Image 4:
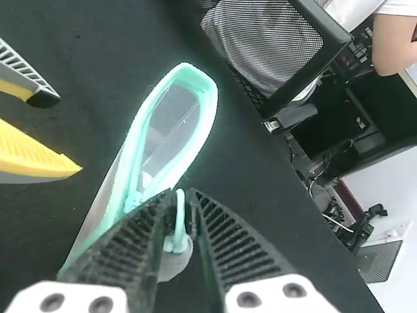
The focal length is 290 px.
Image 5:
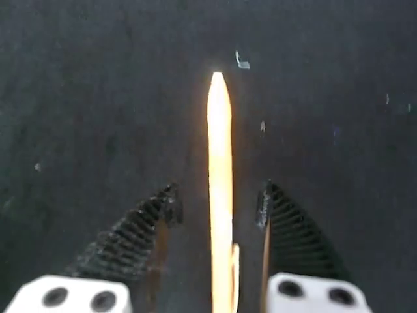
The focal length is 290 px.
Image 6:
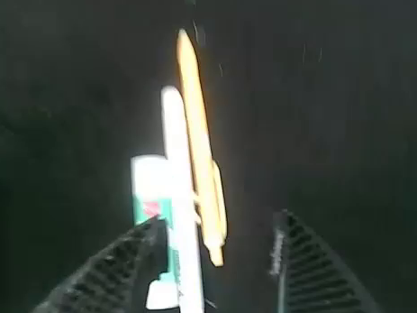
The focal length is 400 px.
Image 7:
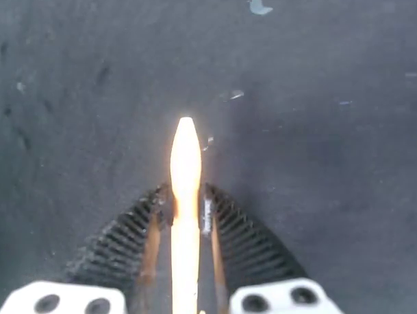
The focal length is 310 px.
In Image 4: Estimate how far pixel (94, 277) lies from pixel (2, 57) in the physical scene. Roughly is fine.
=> about 14 centimetres
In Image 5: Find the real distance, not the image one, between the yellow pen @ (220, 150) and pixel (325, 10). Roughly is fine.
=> about 8 centimetres
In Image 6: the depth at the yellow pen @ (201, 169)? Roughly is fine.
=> about 25 centimetres
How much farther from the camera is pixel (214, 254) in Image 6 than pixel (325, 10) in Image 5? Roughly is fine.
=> 11 centimetres
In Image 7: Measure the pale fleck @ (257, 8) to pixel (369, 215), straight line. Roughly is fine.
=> about 12 centimetres
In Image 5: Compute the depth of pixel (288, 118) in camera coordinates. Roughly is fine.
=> about 14 centimetres
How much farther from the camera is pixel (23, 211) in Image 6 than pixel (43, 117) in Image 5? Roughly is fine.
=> 9 centimetres
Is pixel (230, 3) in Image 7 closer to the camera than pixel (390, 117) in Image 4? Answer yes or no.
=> yes
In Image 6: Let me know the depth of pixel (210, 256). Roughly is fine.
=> about 24 centimetres
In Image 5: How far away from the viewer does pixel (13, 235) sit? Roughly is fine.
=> about 15 centimetres
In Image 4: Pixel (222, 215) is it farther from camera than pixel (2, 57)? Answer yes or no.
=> no
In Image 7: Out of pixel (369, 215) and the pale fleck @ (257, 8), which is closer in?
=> the pale fleck @ (257, 8)
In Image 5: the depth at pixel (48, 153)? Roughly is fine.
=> about 14 centimetres
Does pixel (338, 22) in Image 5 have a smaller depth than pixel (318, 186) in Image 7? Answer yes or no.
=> yes
